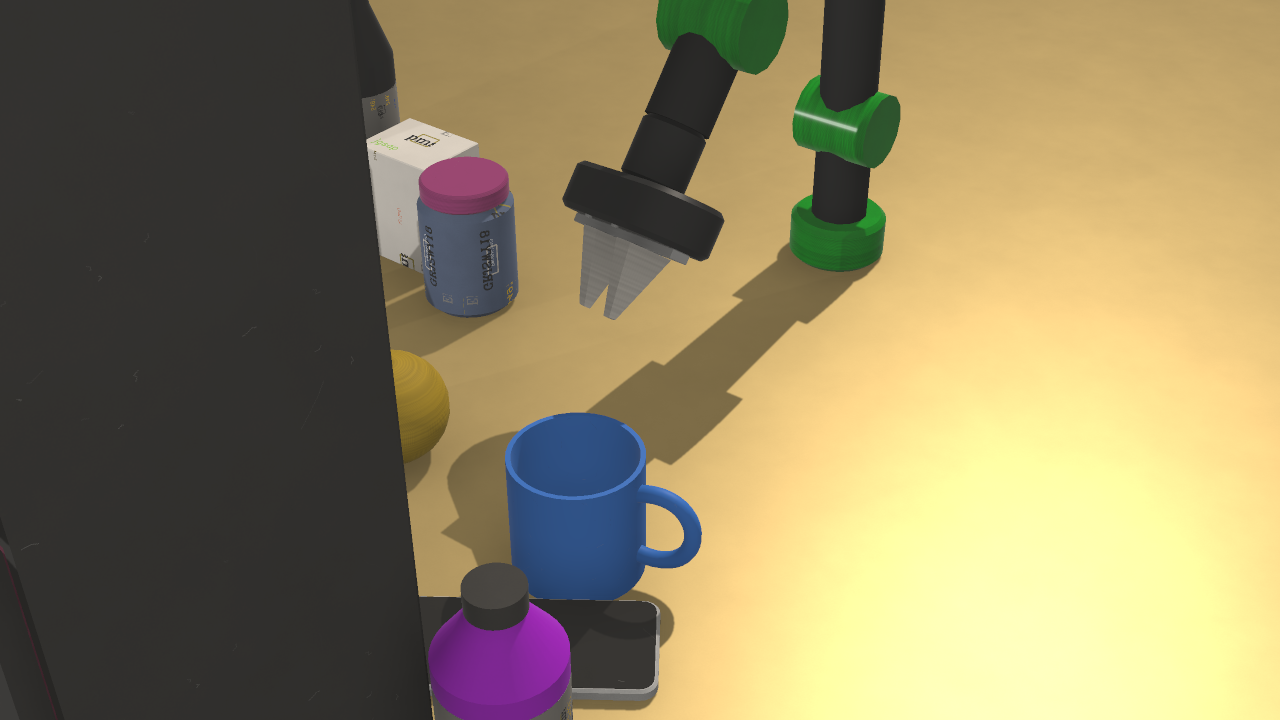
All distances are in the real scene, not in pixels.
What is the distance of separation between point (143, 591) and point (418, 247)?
0.608 m

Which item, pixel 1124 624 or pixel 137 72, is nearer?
pixel 137 72

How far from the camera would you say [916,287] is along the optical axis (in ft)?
3.703

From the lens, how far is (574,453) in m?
0.882

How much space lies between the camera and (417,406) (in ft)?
3.011

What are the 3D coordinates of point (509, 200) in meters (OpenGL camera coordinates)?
(-0.092, 0.113, -1.068)

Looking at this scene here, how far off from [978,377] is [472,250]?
0.361 m

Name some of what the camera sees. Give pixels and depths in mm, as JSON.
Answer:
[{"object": "jar", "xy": [467, 236], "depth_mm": 1050}]

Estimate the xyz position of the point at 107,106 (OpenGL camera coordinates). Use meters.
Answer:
(-0.162, 0.077, -0.460)

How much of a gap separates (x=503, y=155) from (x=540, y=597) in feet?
1.819

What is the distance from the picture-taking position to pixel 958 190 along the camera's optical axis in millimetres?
1254

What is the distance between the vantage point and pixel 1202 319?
1.092 m

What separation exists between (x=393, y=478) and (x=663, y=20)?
1.296ft

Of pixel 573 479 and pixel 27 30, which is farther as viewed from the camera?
pixel 573 479

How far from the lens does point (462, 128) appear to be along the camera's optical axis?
4.431 ft

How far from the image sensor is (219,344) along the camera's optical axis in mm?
529

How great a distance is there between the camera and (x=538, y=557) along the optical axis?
2.741ft
